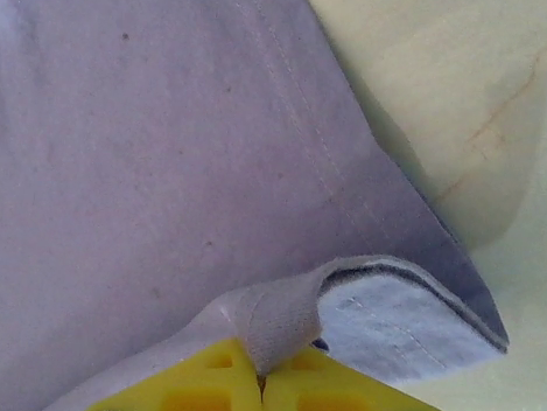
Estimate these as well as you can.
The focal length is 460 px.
<question>farther from camera: the surface at x=288, y=214 than the surface at x=88, y=100?
Options: No | Yes</question>
<answer>No</answer>
<question>Can you tell how far the surface at x=166, y=148 is from the camera?
Options: 0.191 m | 0.335 m</question>
<answer>0.191 m</answer>
<question>What's the distance from my viewpoint to the surface at x=145, y=160?
Options: 0.136 m | 0.197 m</question>
<answer>0.197 m</answer>
<question>Along the viewing direction, how far away is the surface at x=402, y=229?
Options: 0.606 m | 0.300 m | 0.149 m</question>
<answer>0.149 m</answer>
<question>Find out if the surface at x=292, y=255 is farther than 0.1 m from the camera
Options: No | Yes</question>
<answer>Yes</answer>
<question>Quick one: depth of the surface at x=402, y=190?
Options: 0.072 m | 0.147 m</question>
<answer>0.147 m</answer>
<question>What is the distance between the surface at x=292, y=255 and the surface at x=145, y=160, measured point to point?
Options: 0.078 m | 0.131 m</question>
<answer>0.078 m</answer>
<question>What is the direct line distance between the surface at x=288, y=214 and the surface at x=88, y=100?
Options: 0.179 m | 0.111 m | 0.069 m | 0.043 m</question>
<answer>0.111 m</answer>
